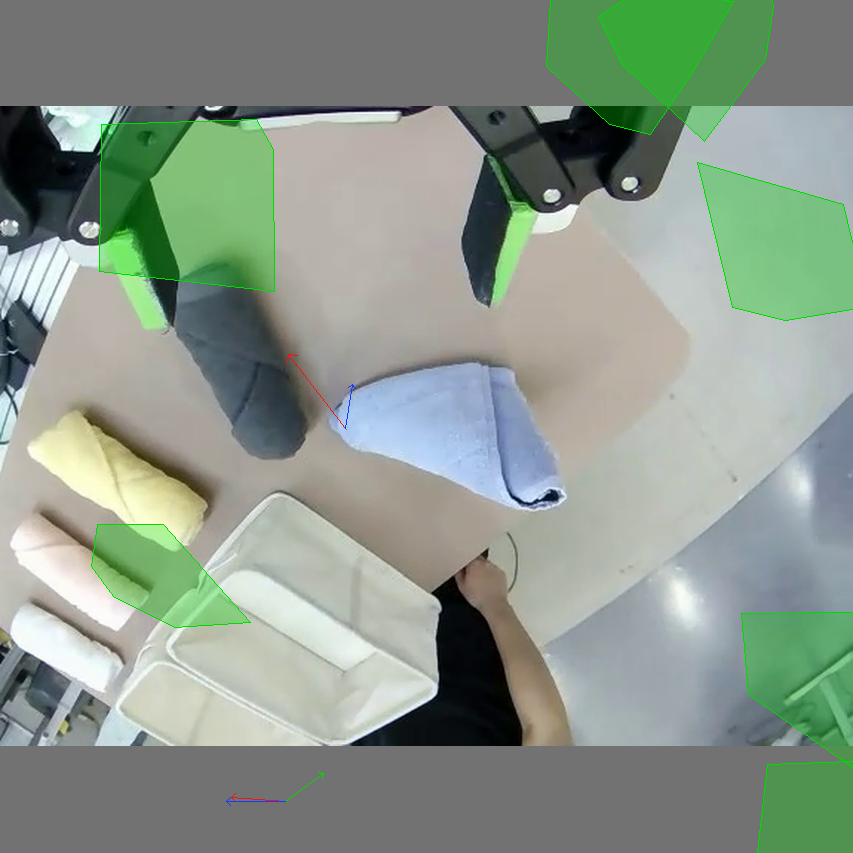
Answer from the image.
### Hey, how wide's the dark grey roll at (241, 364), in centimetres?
8.1 cm

